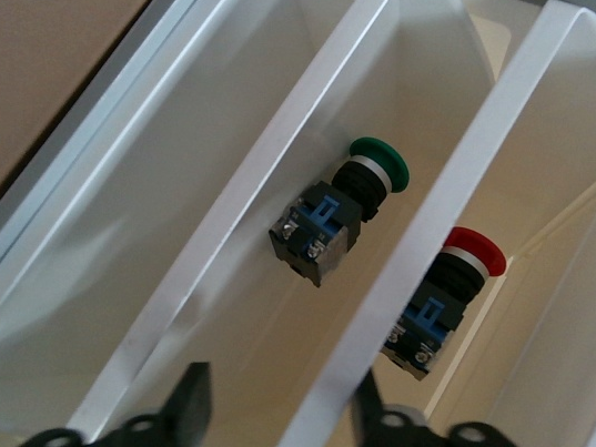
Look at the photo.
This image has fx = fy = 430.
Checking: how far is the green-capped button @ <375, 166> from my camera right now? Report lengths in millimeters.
223
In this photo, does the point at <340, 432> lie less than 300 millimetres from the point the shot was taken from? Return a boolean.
True
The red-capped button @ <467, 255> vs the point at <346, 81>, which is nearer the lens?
point at <346, 81>
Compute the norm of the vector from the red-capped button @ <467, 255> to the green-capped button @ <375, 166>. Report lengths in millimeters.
66
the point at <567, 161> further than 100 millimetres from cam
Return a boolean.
True
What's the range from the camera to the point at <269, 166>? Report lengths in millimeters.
157
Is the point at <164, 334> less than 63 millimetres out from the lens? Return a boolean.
False
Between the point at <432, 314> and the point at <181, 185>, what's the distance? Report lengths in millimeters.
140
